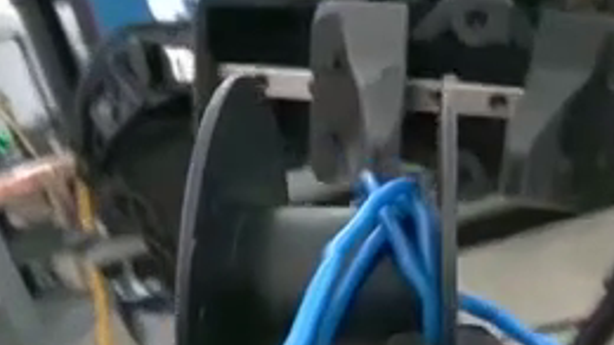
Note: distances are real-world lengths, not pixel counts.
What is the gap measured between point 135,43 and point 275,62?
26.9 centimetres

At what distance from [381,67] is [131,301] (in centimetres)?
92.6

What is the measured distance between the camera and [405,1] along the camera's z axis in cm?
27.0

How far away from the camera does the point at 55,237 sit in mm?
3417

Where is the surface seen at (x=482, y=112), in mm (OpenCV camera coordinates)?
(60, -20, 256)

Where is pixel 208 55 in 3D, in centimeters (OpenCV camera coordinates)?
(-3.3, -4.0, 27.4)

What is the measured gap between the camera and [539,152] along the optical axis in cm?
20.3

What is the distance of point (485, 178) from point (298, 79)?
0.075 m

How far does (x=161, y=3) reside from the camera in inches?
40.59

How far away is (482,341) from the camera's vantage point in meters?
0.094

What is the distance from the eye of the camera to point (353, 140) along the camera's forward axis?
0.811ft

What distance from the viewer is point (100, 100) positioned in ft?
1.822

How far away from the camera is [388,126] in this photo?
215mm

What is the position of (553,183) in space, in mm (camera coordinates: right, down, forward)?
(71, 3, 215)

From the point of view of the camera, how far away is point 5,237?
10.679 ft
